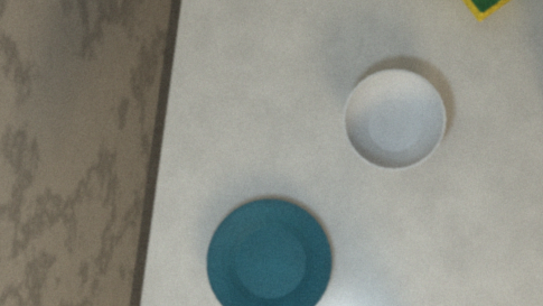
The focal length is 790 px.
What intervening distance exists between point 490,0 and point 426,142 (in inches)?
7.32

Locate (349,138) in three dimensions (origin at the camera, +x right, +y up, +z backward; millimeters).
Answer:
(93, 17, -933)

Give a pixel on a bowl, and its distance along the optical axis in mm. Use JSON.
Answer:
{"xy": [394, 120], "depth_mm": 960}

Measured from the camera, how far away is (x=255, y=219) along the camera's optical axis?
968 mm

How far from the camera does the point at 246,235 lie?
973mm

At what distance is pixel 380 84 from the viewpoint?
95.1 centimetres

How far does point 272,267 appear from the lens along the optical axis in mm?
962

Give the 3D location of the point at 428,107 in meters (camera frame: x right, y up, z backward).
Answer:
(0.190, 0.056, -0.943)

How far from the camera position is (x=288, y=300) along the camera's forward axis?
94.9 centimetres

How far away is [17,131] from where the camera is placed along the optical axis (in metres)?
1.24

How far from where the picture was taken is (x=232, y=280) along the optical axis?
3.164 ft

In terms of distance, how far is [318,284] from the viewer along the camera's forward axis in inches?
36.96
